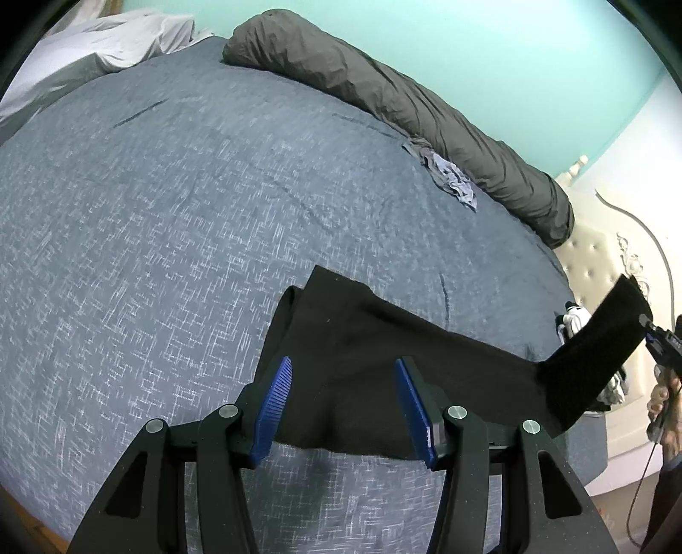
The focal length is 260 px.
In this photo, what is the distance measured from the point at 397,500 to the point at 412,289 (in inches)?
11.89

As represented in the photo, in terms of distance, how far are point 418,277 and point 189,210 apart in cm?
35.8

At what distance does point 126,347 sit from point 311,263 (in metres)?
0.234

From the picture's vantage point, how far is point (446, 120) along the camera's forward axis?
813mm

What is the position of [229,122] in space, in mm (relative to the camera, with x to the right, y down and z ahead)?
(-224, -335, 408)

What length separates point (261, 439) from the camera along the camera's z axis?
72 millimetres

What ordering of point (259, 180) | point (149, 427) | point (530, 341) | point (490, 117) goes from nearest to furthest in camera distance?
point (149, 427) → point (259, 180) → point (530, 341) → point (490, 117)

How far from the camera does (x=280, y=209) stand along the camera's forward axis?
34.8 centimetres

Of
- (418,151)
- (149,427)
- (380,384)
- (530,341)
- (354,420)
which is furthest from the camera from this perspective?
(418,151)

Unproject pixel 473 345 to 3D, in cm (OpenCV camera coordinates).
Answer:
(21.1, 8.8, 37.5)

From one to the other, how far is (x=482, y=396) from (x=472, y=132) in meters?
1.047

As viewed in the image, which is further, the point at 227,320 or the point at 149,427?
the point at 227,320

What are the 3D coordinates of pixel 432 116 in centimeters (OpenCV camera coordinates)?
(34.2, -65.7, 78.9)

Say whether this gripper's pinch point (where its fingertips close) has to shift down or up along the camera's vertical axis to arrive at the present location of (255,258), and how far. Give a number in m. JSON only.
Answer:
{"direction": "up", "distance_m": 0.071}

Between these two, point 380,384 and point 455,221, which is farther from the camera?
point 455,221

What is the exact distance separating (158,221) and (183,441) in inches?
10.80

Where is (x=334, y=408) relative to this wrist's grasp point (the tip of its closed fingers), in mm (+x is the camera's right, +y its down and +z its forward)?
(-7, 78, 103)

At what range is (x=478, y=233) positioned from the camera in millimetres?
685

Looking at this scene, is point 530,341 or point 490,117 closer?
point 530,341

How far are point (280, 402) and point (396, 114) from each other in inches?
37.89

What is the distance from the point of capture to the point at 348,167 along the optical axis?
1.638ft

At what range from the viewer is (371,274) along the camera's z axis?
37.3cm

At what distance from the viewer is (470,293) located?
0.485 meters

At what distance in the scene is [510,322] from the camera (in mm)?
523

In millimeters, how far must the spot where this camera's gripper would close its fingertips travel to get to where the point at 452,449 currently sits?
77

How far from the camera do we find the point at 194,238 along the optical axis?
0.850 feet

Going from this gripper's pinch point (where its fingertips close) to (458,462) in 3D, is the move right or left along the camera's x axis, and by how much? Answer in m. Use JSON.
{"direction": "right", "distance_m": 0.031}
